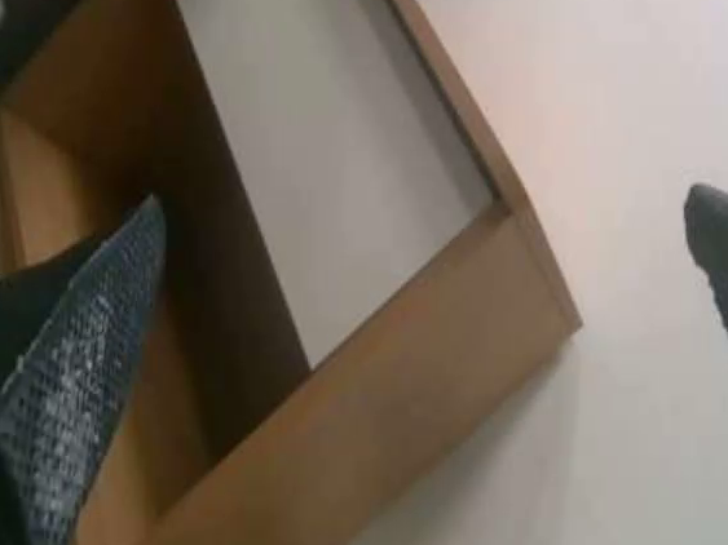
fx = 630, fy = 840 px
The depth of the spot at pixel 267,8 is 19.9 inches.
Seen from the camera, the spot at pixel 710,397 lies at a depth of 24.4 inches.
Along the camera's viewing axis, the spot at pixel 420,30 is 16.5 inches out.
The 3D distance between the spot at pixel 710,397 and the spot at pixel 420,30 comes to 16.6 inches.
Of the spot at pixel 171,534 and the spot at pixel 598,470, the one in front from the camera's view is the spot at pixel 171,534.
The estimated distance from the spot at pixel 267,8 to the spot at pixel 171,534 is 12.3 inches.
